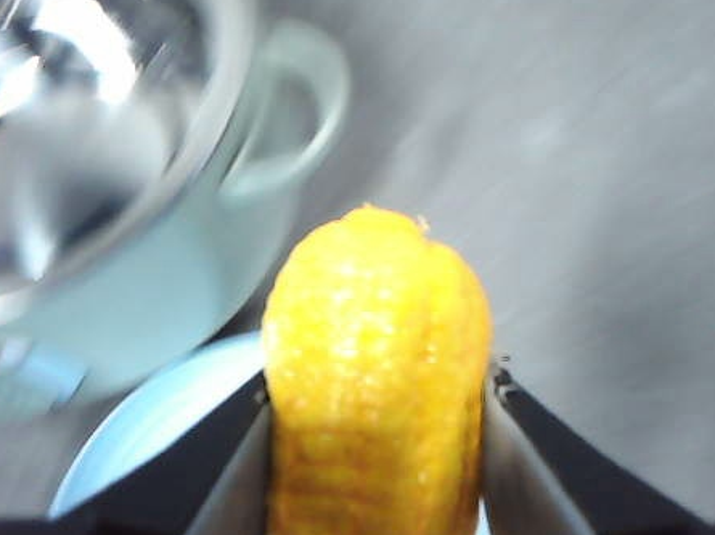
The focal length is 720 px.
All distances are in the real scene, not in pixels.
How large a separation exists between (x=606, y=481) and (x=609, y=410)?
275 mm

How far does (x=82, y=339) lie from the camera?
0.902ft

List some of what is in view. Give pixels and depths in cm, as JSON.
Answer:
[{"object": "corn", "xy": [375, 394], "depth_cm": 10.4}, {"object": "plate", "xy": [159, 424], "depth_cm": 34.7}]

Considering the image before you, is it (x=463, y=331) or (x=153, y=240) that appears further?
(x=153, y=240)

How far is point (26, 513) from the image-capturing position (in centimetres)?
35.0

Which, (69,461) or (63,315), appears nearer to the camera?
(63,315)

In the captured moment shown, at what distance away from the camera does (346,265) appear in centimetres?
11.2

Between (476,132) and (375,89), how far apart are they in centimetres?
6.5

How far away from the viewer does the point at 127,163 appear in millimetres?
372

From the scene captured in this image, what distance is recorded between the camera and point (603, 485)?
0.089 metres

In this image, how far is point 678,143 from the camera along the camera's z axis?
0.394 m

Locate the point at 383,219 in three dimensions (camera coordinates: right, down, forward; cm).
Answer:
(0.4, -0.8, 12.3)

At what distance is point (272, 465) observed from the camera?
0.117 meters

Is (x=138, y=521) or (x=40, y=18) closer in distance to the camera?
(x=138, y=521)

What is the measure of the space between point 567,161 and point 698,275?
90 mm

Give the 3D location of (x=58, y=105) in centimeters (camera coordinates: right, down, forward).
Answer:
(-16.0, -8.7, 39.2)

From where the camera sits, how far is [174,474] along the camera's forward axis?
0.091 metres

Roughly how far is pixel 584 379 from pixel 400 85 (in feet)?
0.638
